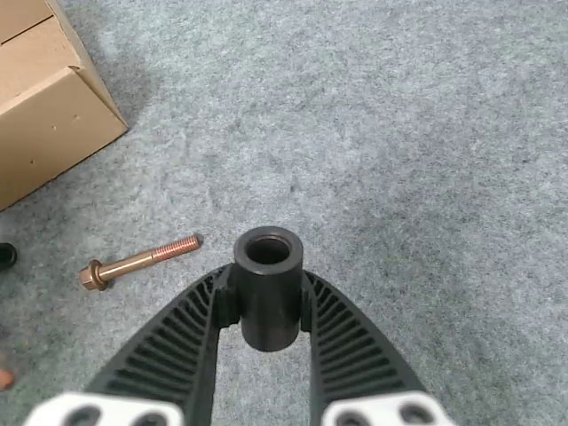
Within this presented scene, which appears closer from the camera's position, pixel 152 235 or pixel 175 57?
pixel 152 235

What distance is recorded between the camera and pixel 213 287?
117 millimetres

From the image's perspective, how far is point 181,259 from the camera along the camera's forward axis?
262 mm

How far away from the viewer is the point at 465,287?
0.23 metres

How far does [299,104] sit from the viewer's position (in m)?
0.30

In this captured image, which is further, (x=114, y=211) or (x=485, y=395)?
(x=114, y=211)

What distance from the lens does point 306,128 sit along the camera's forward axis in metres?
0.29

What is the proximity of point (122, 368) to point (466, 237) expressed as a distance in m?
0.21

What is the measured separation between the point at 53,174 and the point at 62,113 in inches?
2.23

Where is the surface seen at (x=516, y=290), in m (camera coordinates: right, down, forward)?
(0.123, 0.043, 0.221)

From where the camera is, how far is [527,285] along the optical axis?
22.1 cm

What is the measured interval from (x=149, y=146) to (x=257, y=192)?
0.319 feet

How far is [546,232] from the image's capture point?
0.756ft

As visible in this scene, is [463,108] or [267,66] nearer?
[463,108]

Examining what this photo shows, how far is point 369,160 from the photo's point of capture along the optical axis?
26.8cm

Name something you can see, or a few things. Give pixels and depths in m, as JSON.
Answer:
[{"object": "loose bolt", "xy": [138, 260], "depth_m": 0.256}]

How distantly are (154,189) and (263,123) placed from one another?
9.1 cm

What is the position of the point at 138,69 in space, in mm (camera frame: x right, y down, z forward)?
(-131, -121, 340)
